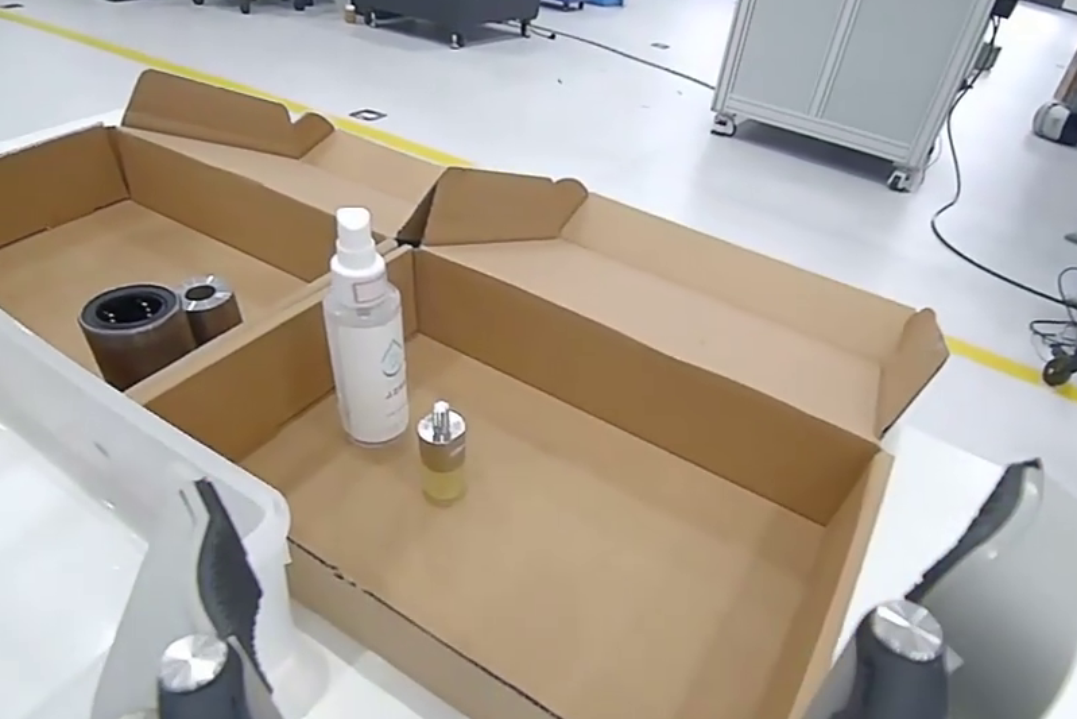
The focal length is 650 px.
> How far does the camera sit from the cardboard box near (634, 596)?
33.7 cm
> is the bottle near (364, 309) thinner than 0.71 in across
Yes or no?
no
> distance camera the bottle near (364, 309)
32.4 cm
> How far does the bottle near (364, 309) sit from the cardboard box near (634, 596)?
20.1 cm
